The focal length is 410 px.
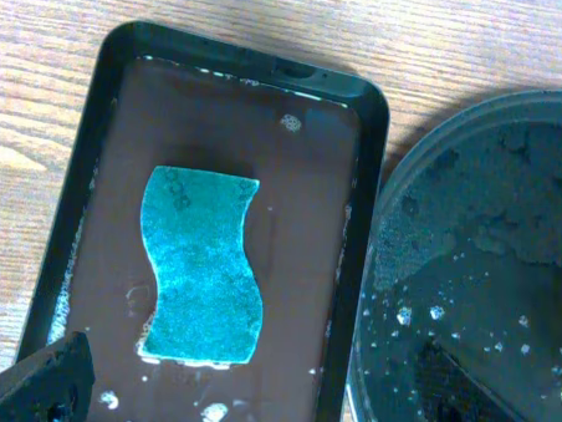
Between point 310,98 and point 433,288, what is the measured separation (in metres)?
0.161

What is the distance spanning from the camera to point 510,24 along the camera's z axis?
34.6 cm

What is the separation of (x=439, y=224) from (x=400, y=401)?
12.6 centimetres

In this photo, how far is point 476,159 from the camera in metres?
0.312

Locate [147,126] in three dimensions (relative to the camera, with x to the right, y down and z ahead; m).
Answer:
(-0.090, -0.057, 0.268)

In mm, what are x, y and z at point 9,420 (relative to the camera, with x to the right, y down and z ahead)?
(-44, 34, 63)

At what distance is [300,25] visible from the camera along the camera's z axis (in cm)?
30.8

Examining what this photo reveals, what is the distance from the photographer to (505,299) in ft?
0.996

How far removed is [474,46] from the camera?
13.23 inches

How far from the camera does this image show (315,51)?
30.7cm

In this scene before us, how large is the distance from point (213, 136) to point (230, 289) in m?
0.105

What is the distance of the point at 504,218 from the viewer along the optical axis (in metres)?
0.312

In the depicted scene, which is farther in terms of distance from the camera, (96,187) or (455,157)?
(455,157)

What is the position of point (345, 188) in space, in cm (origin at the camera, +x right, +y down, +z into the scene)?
(4.5, -1.6, 29.2)

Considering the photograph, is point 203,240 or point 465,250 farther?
point 465,250

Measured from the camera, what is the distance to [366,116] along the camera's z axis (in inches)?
11.61

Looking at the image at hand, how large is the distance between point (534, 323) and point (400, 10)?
0.259m

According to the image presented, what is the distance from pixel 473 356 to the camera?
0.292 metres

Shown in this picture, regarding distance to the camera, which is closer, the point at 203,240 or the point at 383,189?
the point at 203,240

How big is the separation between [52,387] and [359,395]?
233mm

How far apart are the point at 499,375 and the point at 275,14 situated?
0.310m
